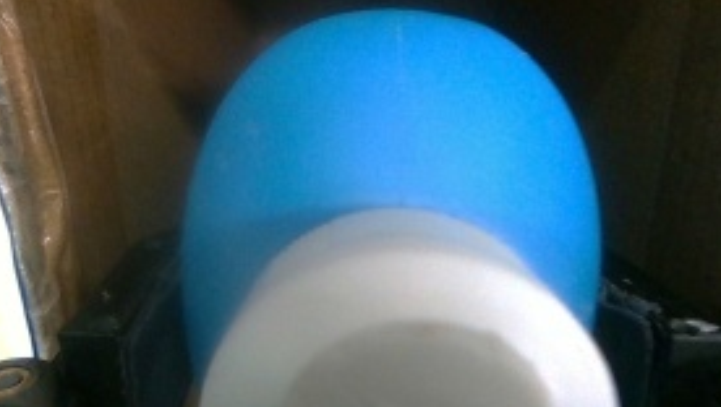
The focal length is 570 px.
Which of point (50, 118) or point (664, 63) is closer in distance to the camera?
point (50, 118)

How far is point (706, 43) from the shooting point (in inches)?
3.39

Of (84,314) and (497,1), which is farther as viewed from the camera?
(497,1)

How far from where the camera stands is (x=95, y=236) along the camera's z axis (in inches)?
2.80

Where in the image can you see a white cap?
[395, 267]

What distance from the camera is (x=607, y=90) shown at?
4.62 inches

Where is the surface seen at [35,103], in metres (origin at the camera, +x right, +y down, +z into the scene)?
(-0.041, -0.013, 0.069)

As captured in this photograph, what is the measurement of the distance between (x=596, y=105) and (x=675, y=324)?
0.064 metres

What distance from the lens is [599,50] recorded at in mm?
122

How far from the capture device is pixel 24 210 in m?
0.070

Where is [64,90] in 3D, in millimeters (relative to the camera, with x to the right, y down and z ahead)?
(-42, -16, 76)

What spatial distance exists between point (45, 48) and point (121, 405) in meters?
0.047

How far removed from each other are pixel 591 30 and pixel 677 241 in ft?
0.213

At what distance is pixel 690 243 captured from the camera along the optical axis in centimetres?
7.5

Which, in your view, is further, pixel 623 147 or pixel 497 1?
pixel 497 1

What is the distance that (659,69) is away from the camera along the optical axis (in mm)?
98

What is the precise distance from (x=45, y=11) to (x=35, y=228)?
0.029m

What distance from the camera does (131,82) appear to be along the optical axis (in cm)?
10.0
